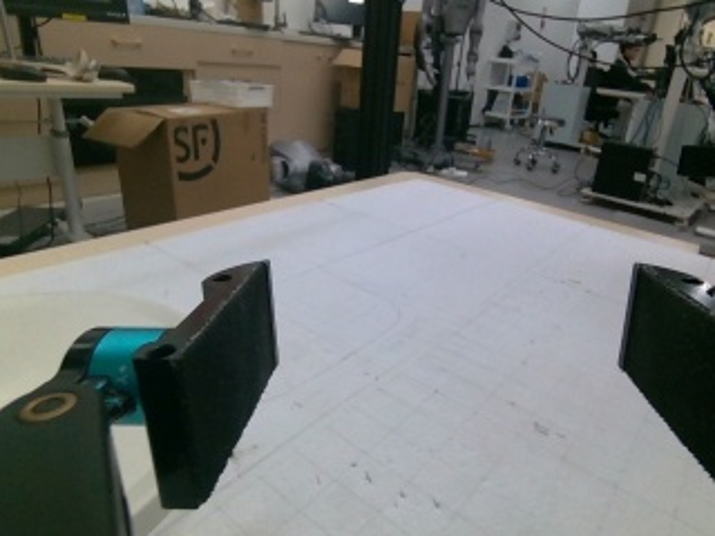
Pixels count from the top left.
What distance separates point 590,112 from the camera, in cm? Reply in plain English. Along the camera's viewing axis, point 590,112 is 491.6 cm out.
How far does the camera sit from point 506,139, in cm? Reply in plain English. From the viewpoint of this photo, point 506,139 is 521.4 cm away.
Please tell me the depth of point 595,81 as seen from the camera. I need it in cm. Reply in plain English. Seen from the camera, point 595,81 lies at a depth of 485.0 cm.
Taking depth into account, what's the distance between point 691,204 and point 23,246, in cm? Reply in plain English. Taking depth into account, point 691,204 and point 23,246 are 384.9 cm apart.
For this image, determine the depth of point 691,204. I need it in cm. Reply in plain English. The range from the camera to point 691,204 is 319.5 cm.
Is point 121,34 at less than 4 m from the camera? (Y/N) Y
